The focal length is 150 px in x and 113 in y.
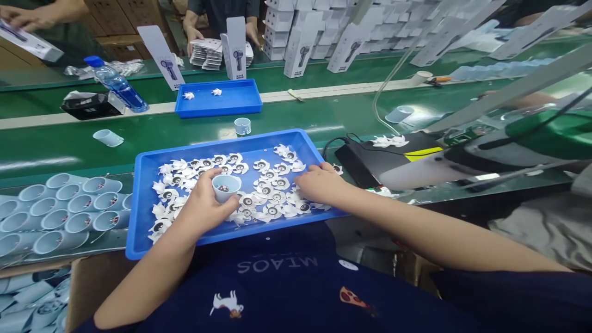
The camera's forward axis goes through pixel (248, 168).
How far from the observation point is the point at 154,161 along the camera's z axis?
412 mm

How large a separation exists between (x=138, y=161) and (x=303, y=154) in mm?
431

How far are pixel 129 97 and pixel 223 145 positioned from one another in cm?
44.2

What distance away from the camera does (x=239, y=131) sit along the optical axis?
1.621 ft

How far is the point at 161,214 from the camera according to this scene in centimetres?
34.2

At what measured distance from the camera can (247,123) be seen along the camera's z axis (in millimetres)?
476

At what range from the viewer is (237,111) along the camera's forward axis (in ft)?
1.833

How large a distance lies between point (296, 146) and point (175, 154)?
35.6cm

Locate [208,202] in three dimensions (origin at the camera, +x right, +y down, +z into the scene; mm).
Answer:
(-60, 68, 218)

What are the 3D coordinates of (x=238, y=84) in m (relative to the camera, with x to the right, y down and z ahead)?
(-0.043, -0.490, 0.645)

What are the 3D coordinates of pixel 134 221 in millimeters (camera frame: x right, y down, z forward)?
(-228, 142, 290)

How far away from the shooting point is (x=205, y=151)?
0.425 metres

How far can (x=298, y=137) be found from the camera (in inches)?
16.12

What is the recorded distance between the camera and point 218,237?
270mm

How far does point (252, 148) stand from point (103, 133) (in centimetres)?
47.9

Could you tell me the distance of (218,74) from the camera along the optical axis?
967mm
